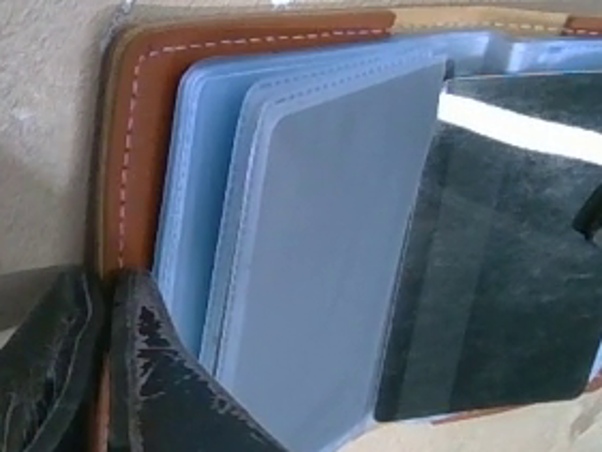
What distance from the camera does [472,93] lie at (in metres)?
0.180

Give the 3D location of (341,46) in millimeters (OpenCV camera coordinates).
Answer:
(6, -31, 157)

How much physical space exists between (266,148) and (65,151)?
0.032 m

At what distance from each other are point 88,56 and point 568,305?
0.138 metres

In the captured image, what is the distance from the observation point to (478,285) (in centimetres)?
20.6

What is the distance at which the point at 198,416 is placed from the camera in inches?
3.43

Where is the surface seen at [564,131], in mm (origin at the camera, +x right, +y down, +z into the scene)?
(52, -20, 196)

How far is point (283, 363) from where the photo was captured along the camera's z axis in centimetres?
17.6

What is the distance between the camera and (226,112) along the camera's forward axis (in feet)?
0.465

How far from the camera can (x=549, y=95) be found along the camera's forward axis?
0.623 feet

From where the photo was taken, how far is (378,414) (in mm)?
212

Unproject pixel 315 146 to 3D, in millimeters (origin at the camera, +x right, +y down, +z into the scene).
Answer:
(2, -13, 155)

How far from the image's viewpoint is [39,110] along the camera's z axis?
0.422 feet

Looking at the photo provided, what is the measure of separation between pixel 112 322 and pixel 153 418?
0.037 meters

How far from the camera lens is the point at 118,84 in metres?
0.132
